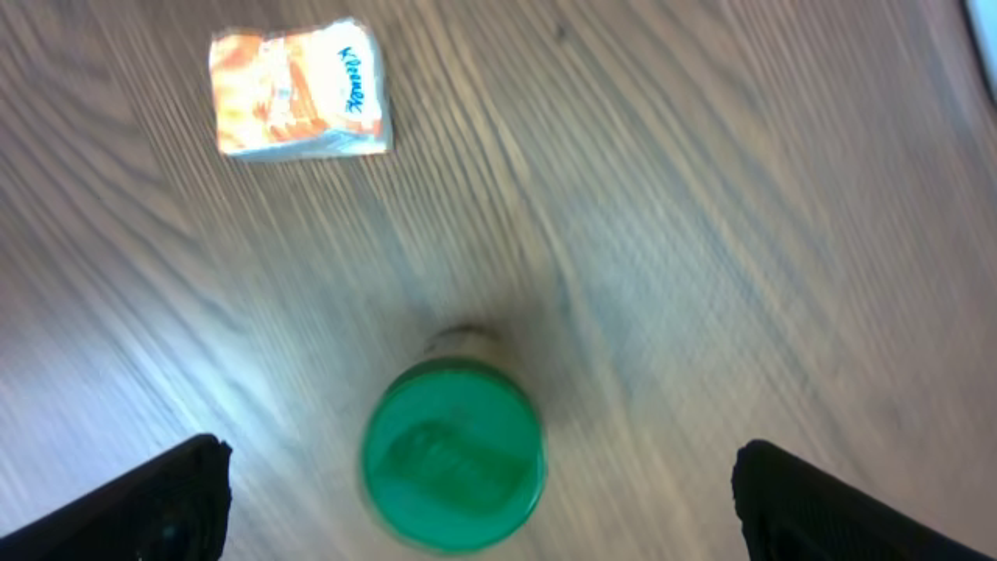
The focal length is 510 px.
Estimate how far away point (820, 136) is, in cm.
25.0
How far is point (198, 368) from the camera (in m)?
0.257
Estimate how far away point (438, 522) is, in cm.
17.2
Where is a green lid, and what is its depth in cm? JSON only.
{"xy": [452, 457], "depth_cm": 17.2}
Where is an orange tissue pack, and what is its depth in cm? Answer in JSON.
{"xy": [299, 80], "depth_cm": 21.7}
